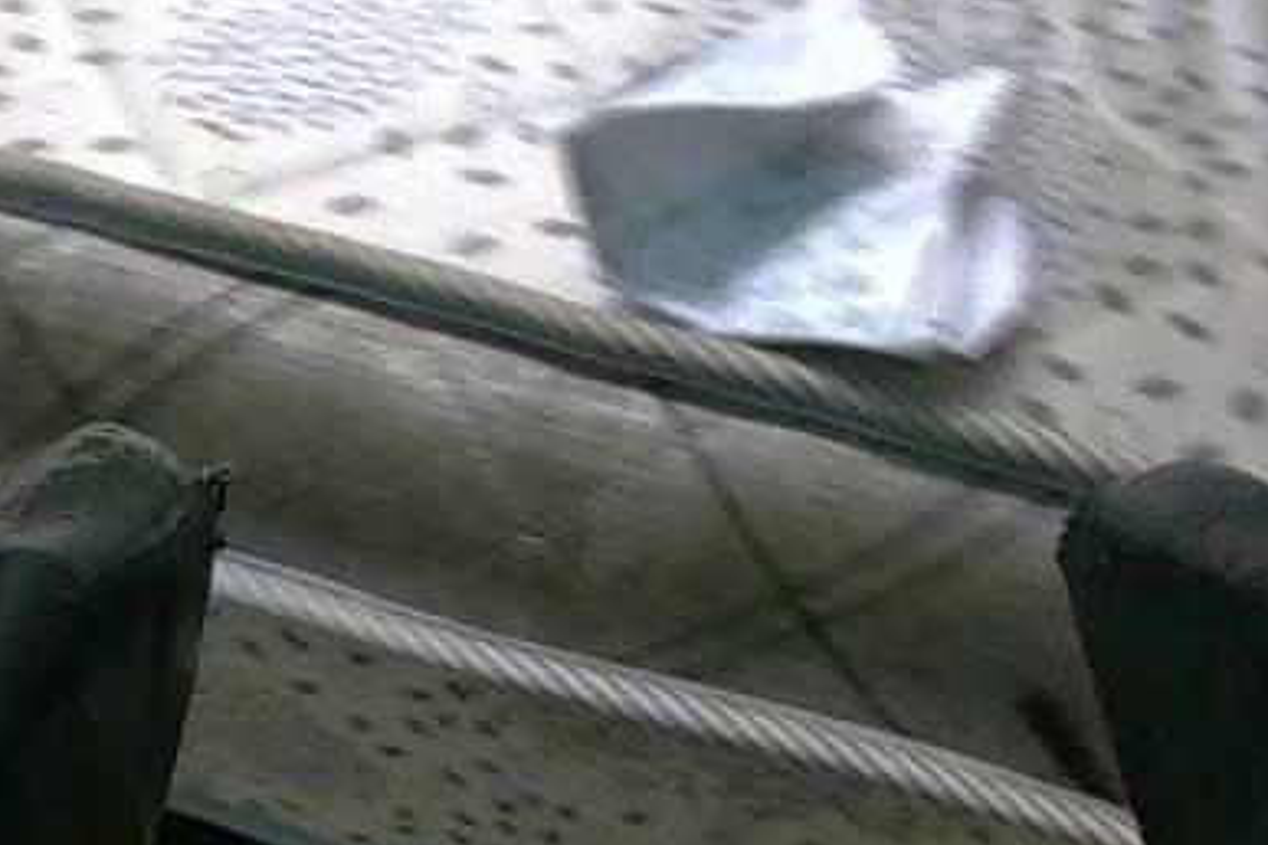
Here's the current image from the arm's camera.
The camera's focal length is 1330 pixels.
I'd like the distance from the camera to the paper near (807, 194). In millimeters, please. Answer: About 247 mm.
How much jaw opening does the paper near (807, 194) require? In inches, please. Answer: About 3.0 in.
